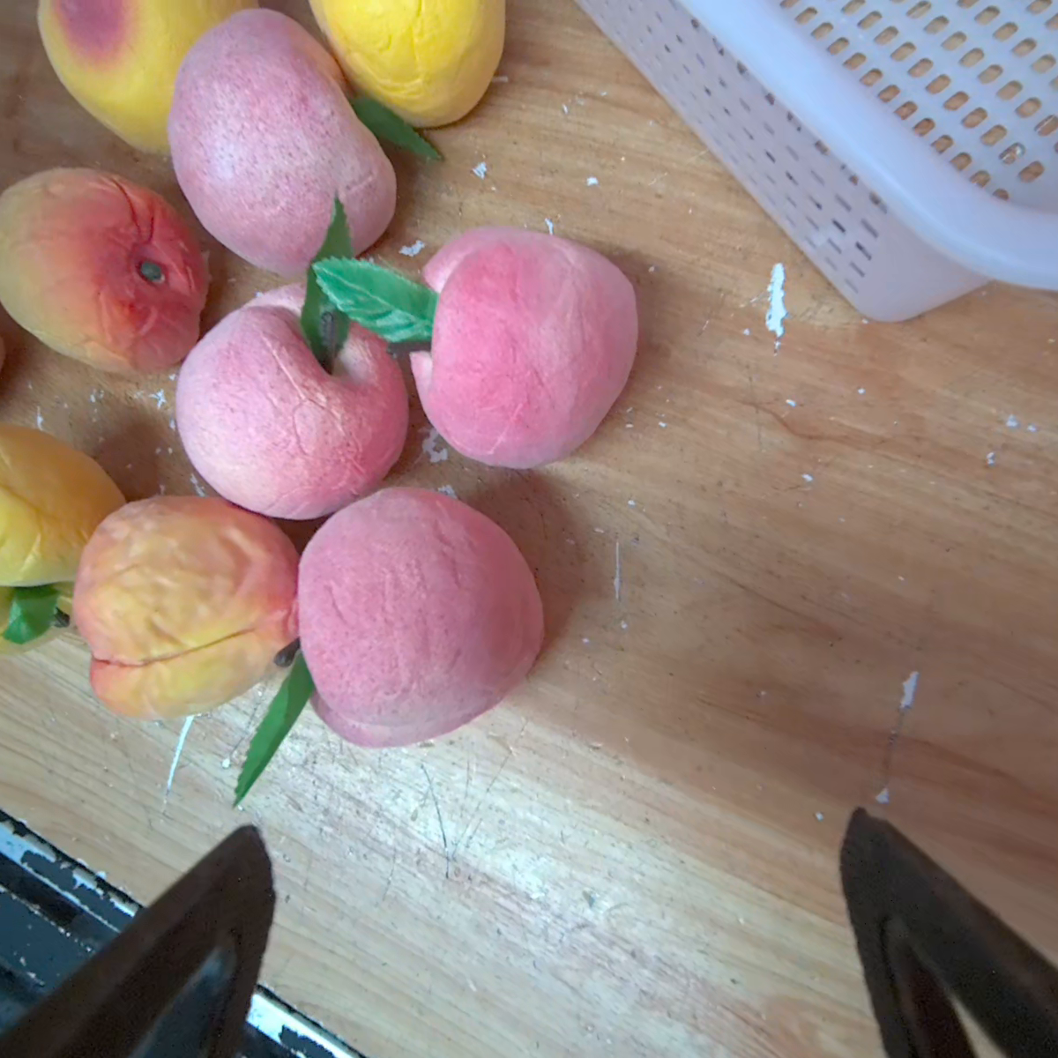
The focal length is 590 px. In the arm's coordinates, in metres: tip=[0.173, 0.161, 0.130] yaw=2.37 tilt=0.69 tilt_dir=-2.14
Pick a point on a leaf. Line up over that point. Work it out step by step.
Leaf: pixel (385, 302)
Going straight down, the gripper lands at: (617, 745)
Gap right in the picture ≈ -0.067 m
Gap up in the picture ≈ 0.129 m
Picture right, in the arm's axes = (cos(yaw), sin(yaw)) = (cos(2.37), sin(2.37)) = (-0.717, 0.697)
Picture up, in the arm's axes = (-sin(yaw), cos(yaw)) = (-0.697, -0.717)
Move = gap right × picture right + gap up × picture up = -0.067 × (-0.717, 0.697) + 0.129 × (-0.697, -0.717) = (-0.042, -0.139) m
Target = tip + move = (0.173, 0.161) + (-0.042, -0.139) = (0.131, 0.022) m
Length of the move = √((-0.042)² + (-0.139)²) = 0.145 m
Lined up already (within 0.02 m)? 0.145 ≥ 0.02, so no
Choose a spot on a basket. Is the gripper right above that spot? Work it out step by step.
Basket: pixel (1049, 145)
Going straight down, the gripper lands at: (617, 745)
Gap right in the picture ≈ 0.162 m
Gap up in the picture ≈ 0.202 m
Picture right, in the arm's axes = (cos(yaw), sin(yaw)) = (cos(2.37), sin(2.37)) = (-0.717, 0.697)
Picture up, in the arm's axes = (-sin(yaw), cos(yaw)) = (-0.697, -0.717)
Move = gap right × picture right + gap up × picture up = 0.162 × (-0.717, 0.697) + 0.202 × (-0.697, -0.717) = (-0.257, -0.032) m
Target = tip + move = (0.173, 0.161) + (-0.257, -0.032) = (-0.084, 0.129) m
Length of the move = √((-0.257)² + (-0.032)²) = 0.259 m
Lined up (within 0.02 m)? 0.259 ≥ 0.02, so no
